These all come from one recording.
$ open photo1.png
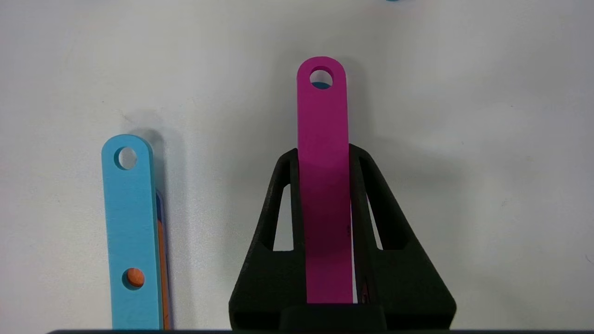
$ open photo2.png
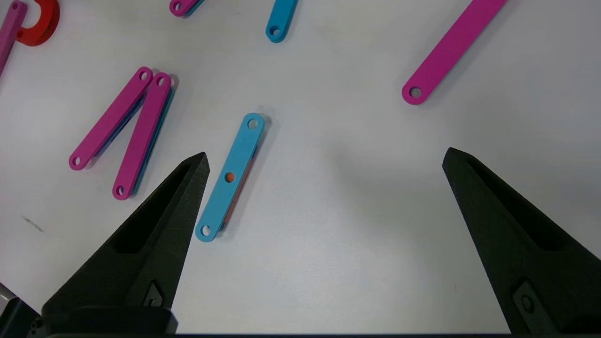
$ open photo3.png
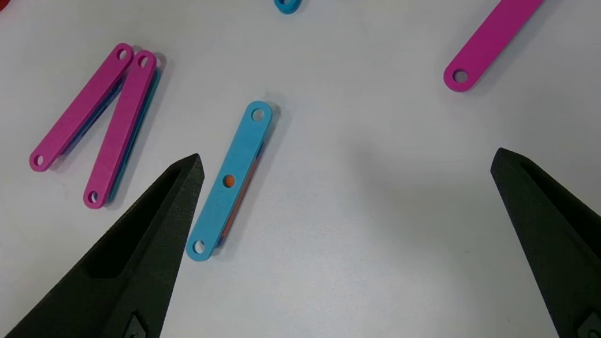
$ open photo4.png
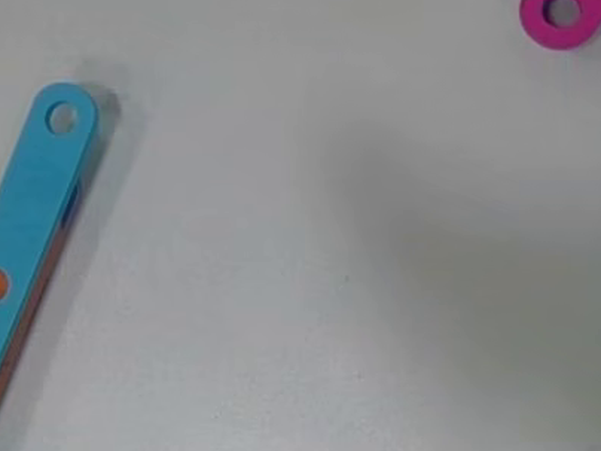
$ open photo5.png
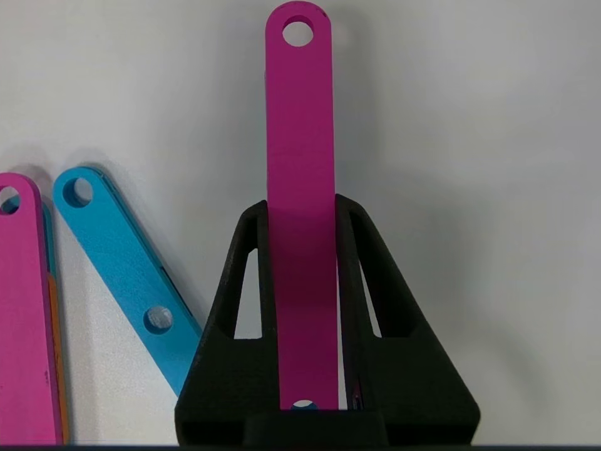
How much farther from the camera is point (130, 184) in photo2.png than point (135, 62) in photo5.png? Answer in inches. 5.9 in
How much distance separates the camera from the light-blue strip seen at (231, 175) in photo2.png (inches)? 10.5 in
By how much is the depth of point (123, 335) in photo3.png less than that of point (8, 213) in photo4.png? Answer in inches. 7.5 in
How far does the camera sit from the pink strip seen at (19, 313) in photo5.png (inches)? 5.0 in
